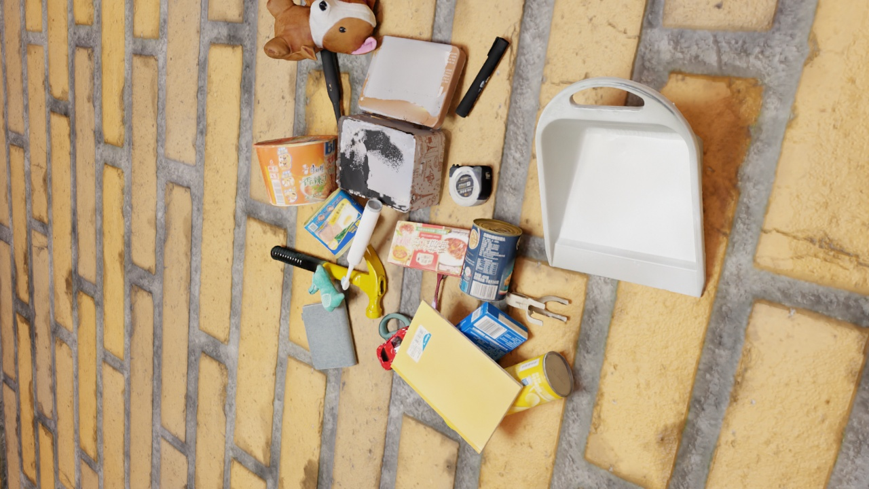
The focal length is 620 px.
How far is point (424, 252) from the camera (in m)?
1.014
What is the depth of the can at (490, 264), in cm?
94.2
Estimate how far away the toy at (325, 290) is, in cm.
116.7
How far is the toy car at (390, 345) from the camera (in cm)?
107.6
